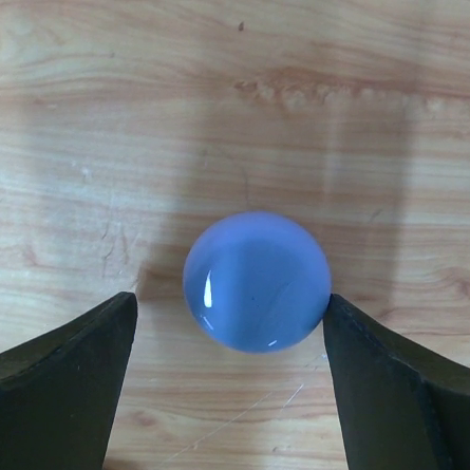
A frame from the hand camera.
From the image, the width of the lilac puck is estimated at 2 in.
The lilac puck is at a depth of 5 in.
